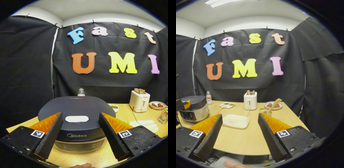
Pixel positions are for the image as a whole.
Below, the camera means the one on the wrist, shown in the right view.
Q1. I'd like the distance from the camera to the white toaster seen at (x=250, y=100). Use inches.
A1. 28.0 in

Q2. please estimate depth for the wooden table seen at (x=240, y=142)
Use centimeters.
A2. 26.8 cm

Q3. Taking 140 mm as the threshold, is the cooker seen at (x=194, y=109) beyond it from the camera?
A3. Yes

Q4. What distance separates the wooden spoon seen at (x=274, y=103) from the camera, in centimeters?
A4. 49.7 cm

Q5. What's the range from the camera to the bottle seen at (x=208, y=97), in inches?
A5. 29.3 in

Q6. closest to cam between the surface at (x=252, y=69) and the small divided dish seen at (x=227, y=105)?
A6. The small divided dish seen at (x=227, y=105)

